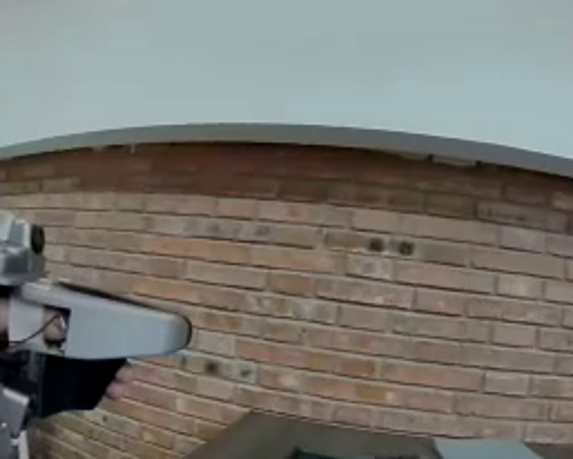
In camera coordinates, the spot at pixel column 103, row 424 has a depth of ninety-four centimetres.
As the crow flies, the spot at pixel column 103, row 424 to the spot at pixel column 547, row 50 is one hundred fifty-seven centimetres.
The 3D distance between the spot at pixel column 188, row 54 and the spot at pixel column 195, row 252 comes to fifty-two centimetres.
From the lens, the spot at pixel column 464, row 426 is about sixty centimetres away.
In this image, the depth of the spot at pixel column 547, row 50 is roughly fifty-nine centimetres.
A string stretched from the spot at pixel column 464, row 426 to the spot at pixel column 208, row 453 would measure fifty-six centimetres.
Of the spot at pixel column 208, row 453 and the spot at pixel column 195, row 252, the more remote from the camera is the spot at pixel column 195, row 252.
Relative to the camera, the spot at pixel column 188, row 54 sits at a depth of ninety-one centimetres.
